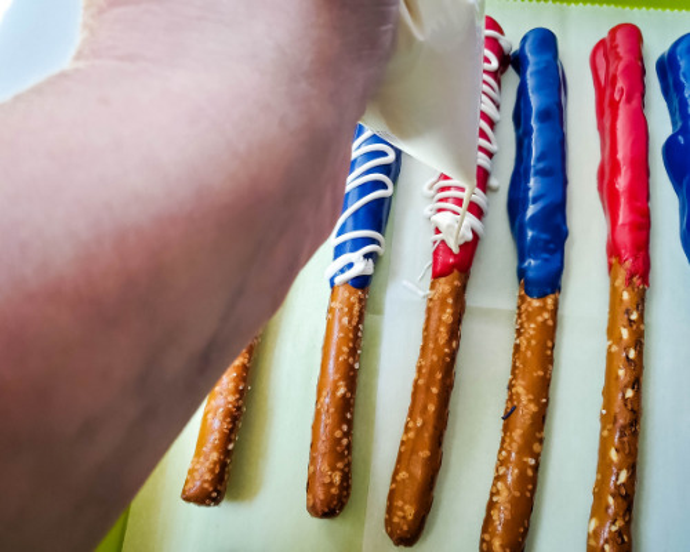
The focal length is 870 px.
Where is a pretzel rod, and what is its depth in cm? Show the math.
Pixel: (443, 316)
Opposite edges: (402, 544), (497, 26)
Apparent size = sqrt((497 - 402)^2 + (544 - 26)^2) = 527 px
Real size: about 18.2 cm
Depth = focal length * real size / apparent size = 870 * 18.2 / 527 = 30.0 cm
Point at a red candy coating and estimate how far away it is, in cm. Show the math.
Pixel: (482, 177)
Opposite edges: (449, 273), (498, 25)
Apparent size = sqrt((498 - 449)^2 + (273 - 25)^2) = 253 px
Real size: about 9.2 cm
Depth = focal length * real size / apparent size = 870 * 9.2 / 253 = 31.6 cm
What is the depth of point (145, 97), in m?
0.172
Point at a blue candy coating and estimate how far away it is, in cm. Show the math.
Pixel: (538, 164)
Opposite edges: (538, 29), (538, 297)
Apparent size = 297 - 29 = 268 px
Real size: about 10.0 cm
Depth = focal length * real size / apparent size = 870 * 10.0 / 268 = 32.5 cm
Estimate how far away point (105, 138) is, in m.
0.168
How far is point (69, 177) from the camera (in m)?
0.164
